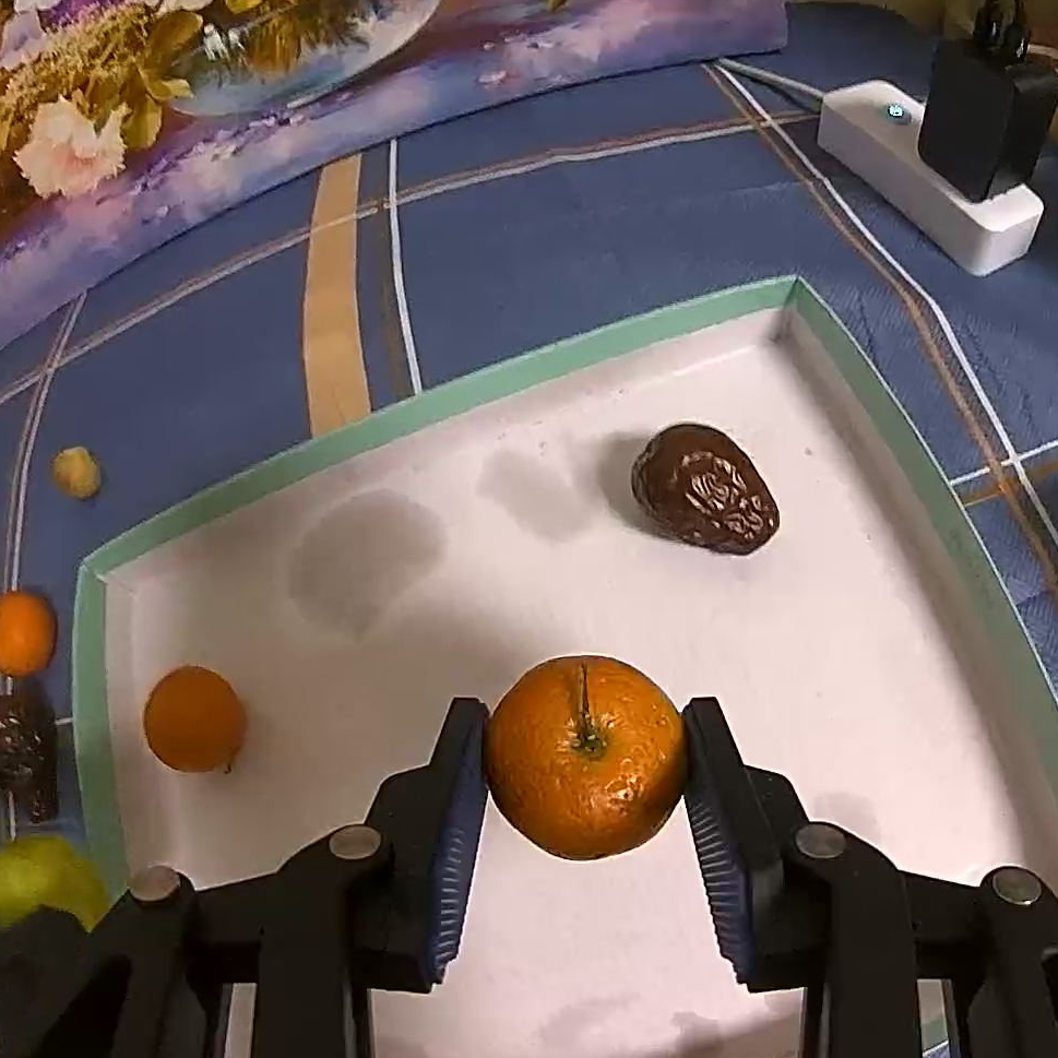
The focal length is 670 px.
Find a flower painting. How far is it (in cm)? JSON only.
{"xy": [276, 12], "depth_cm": 24.7}
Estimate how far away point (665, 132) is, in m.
0.293
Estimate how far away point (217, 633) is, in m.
0.217
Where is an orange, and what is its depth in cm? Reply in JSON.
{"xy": [585, 755], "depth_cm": 10.3}
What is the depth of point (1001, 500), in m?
0.194
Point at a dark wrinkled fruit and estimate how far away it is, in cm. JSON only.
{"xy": [705, 490], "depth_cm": 18.2}
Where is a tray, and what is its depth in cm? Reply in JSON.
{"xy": [799, 668], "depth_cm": 18.4}
